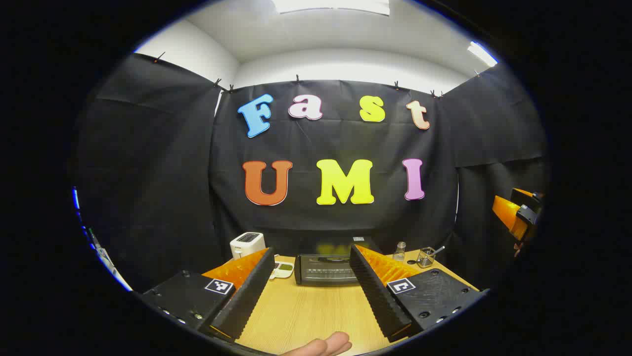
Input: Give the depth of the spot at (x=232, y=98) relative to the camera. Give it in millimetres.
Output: It's 919 mm away.
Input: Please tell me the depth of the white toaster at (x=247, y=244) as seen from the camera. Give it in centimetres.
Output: I'd say 60.4 cm.
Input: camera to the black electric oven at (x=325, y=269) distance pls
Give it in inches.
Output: Roughly 18.9 in.
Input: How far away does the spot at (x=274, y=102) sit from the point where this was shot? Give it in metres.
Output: Approximately 0.934 m.
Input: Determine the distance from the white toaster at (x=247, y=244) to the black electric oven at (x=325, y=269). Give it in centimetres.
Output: Close to 36.4 cm.
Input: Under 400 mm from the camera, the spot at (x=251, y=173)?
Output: No
